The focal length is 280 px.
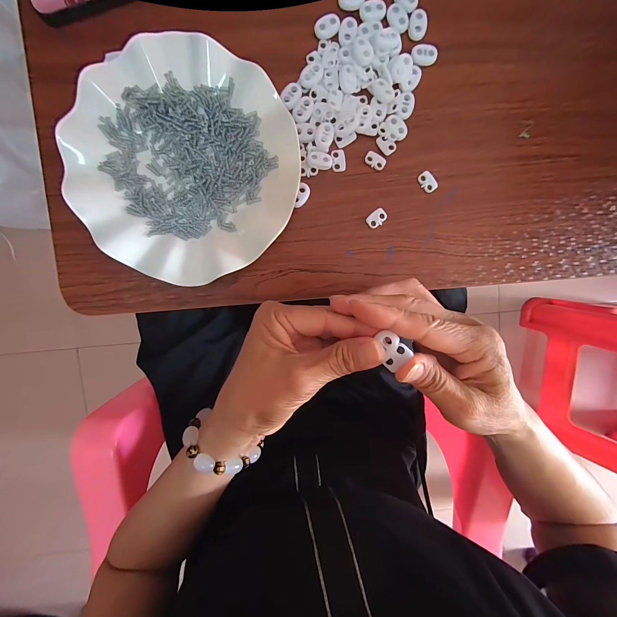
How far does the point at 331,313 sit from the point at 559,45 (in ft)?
1.104

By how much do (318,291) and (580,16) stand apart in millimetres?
351

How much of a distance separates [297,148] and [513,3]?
0.787ft

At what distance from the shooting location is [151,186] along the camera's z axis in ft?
0.808

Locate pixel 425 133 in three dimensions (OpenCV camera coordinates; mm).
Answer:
(106, -159, 256)

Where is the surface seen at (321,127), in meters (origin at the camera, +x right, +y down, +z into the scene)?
(0.012, -0.158, 0.245)

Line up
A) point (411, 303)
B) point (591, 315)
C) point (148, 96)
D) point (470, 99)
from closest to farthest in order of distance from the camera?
point (411, 303), point (148, 96), point (470, 99), point (591, 315)

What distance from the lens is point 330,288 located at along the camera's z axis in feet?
0.876

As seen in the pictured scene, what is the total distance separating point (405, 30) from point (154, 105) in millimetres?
226

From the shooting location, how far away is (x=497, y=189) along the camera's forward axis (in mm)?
265

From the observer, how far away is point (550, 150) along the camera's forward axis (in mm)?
264

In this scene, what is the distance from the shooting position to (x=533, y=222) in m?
0.271

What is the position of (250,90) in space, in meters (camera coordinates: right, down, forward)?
(-0.047, -0.179, 0.232)

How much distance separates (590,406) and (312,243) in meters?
1.181

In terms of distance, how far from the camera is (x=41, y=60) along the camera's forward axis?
0.243 meters

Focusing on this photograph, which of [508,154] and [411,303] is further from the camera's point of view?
[508,154]

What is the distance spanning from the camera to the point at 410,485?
0.368 m

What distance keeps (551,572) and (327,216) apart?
355 mm

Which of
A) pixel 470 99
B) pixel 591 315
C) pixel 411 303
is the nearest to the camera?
pixel 411 303

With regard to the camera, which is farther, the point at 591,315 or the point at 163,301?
the point at 591,315

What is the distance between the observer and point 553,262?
0.901 ft

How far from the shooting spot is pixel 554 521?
27.8 cm
